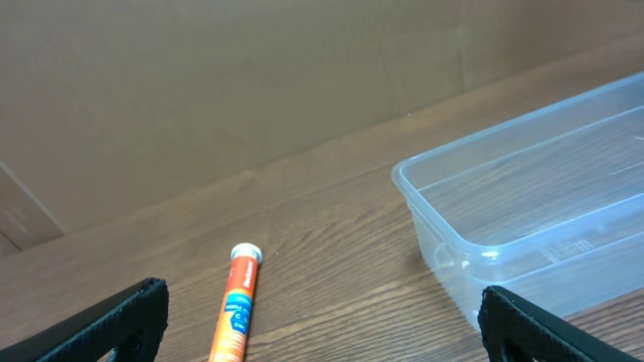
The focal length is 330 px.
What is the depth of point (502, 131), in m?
0.29
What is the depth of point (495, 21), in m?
0.59
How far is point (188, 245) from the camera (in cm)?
46.0
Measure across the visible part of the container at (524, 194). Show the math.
Real span ≈ 15.6 cm
Edges: (515, 119), (585, 308)
Span in the image = √((585 - 515)² + (308 - 119)²) = 202 px
